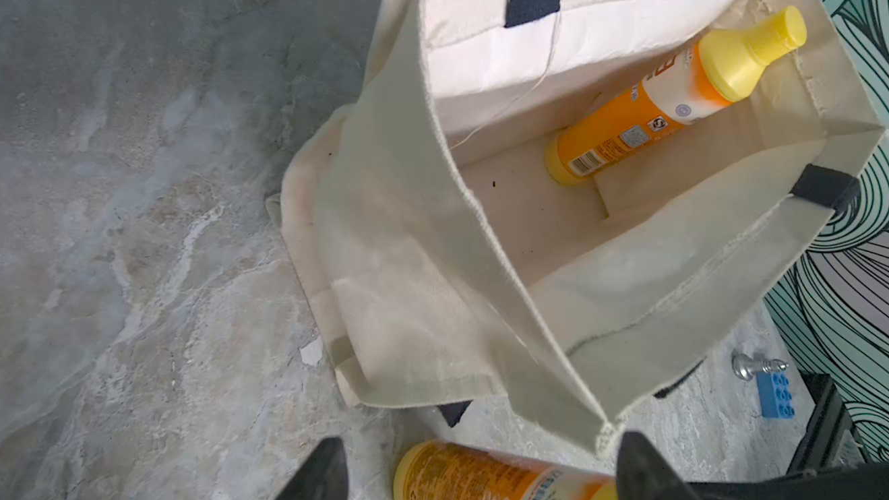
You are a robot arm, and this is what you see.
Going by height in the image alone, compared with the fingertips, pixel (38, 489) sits lower.
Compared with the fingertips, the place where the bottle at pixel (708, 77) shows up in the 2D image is higher.
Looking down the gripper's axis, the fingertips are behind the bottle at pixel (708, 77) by 269 mm.
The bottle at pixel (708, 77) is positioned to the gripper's right.
